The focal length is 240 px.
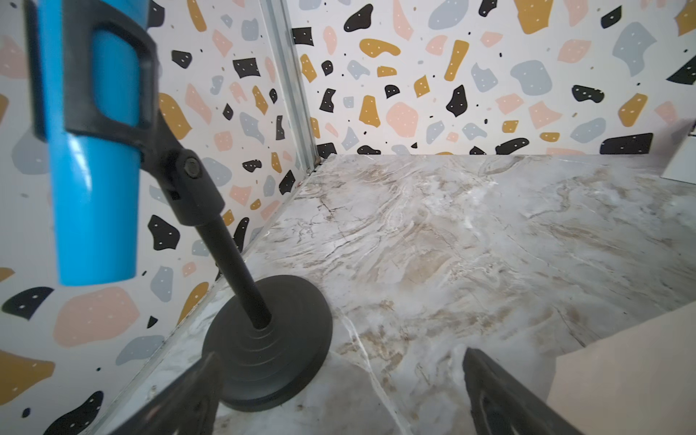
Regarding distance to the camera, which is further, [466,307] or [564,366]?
[466,307]

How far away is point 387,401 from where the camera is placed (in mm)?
173

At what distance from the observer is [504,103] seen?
387 mm

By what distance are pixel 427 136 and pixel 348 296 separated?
34.3 cm

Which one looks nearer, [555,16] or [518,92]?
[555,16]

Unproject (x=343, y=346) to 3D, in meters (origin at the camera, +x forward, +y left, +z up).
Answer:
(0.207, 0.001, -0.093)

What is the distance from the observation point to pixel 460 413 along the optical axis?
16.1 centimetres

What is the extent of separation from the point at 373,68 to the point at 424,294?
0.367 m

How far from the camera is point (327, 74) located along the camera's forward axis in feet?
1.459

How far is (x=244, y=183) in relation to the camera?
39.7 cm

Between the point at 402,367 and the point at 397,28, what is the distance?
0.434m

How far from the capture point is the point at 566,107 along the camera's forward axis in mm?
365

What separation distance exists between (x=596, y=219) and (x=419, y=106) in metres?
0.290

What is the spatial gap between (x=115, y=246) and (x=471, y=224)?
31.5 centimetres

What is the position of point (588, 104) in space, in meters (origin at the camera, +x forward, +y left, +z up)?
(0.355, -0.357, 0.173)

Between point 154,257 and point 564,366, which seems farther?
point 154,257

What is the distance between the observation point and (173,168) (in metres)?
0.122

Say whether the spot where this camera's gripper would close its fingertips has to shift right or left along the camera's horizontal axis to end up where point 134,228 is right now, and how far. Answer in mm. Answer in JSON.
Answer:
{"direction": "left", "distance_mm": 85}

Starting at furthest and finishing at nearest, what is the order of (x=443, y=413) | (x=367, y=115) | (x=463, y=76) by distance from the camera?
(x=367, y=115) > (x=463, y=76) > (x=443, y=413)

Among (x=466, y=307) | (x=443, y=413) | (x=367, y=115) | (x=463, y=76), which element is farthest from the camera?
(x=367, y=115)

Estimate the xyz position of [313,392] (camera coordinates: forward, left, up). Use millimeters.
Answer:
(185, 24, -115)

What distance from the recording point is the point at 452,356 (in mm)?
188

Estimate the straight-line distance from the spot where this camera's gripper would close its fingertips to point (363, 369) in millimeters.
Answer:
111

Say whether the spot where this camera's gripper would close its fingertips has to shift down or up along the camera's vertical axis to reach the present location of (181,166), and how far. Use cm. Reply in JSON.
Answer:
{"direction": "up", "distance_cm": 8.2}

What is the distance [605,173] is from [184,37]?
56.7 centimetres

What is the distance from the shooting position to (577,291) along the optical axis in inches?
8.34

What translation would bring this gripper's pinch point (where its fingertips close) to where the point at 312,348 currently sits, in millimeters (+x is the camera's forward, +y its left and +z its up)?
(103, 25, -39)
